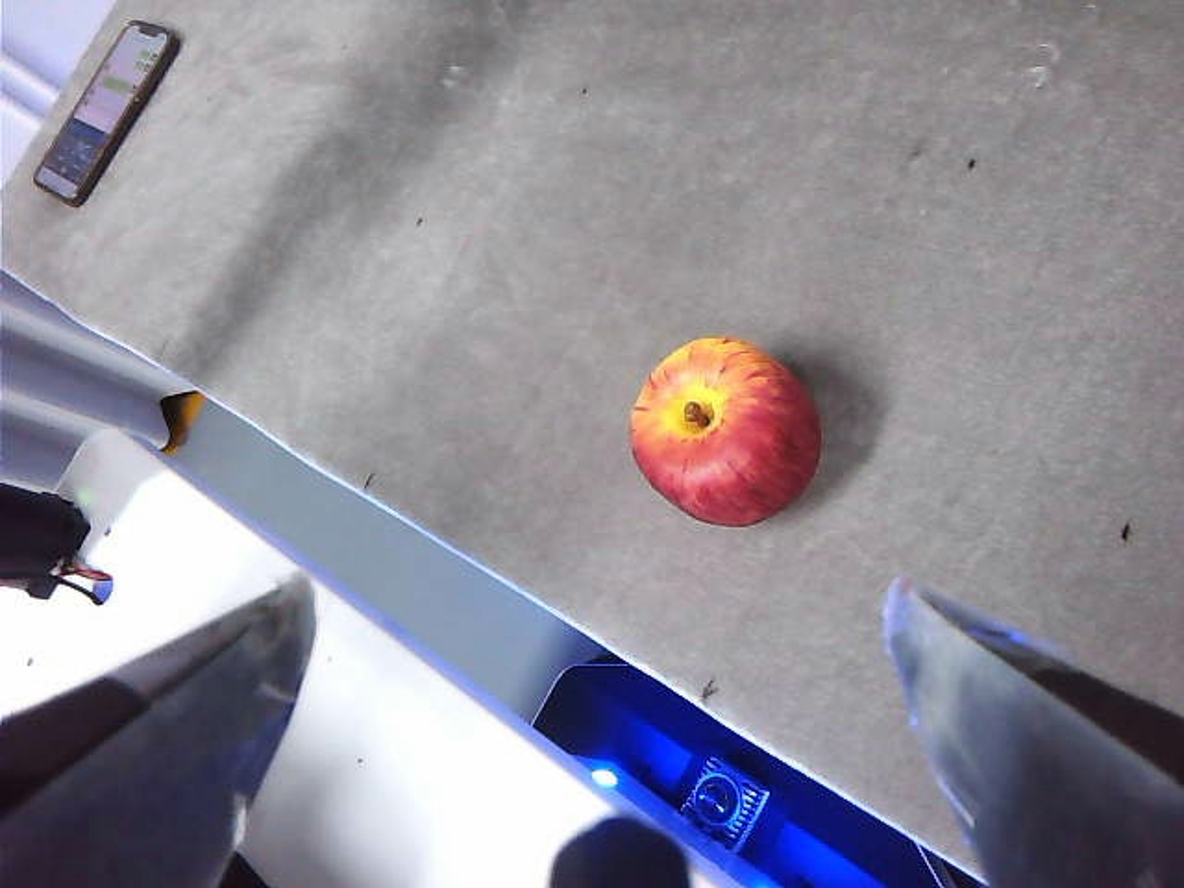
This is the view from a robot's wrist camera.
Teleop here, how wide is the apple at (726, 431) so I can set the jaws? [centimeters]
~7.4 cm

Is the phone at (110, 87) or the apple at (726, 431) the nearer one?
The apple

distance the phone at (110, 87) and the apple at (726, 431)
[centimeters]
~65.7 cm

